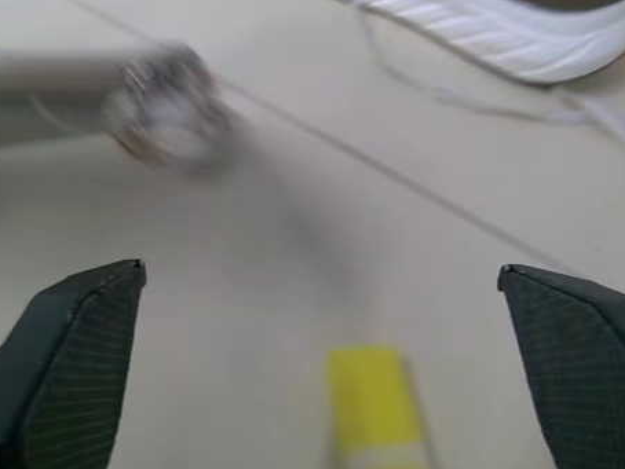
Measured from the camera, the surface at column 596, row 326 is 3.0in away.
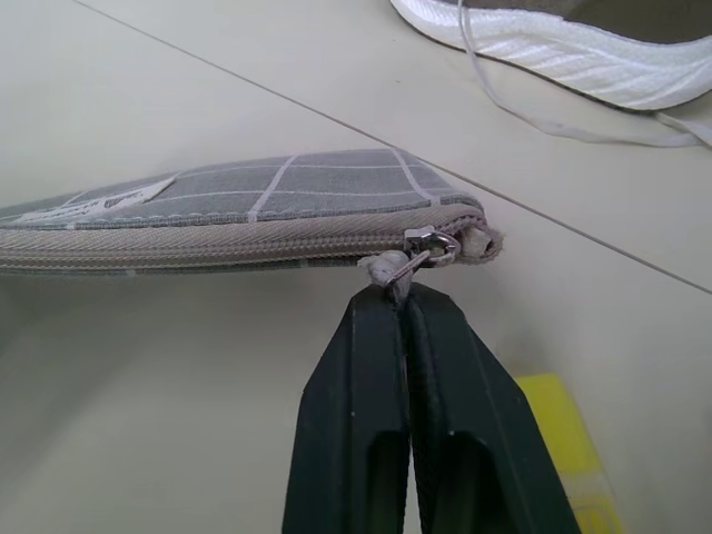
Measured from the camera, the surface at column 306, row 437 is 2.4in away.
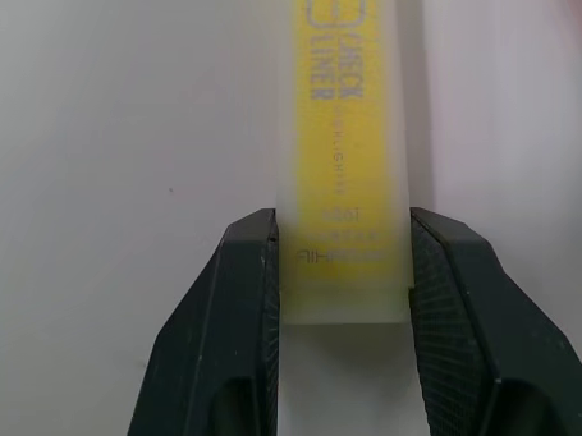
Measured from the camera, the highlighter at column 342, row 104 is 3.5in away.
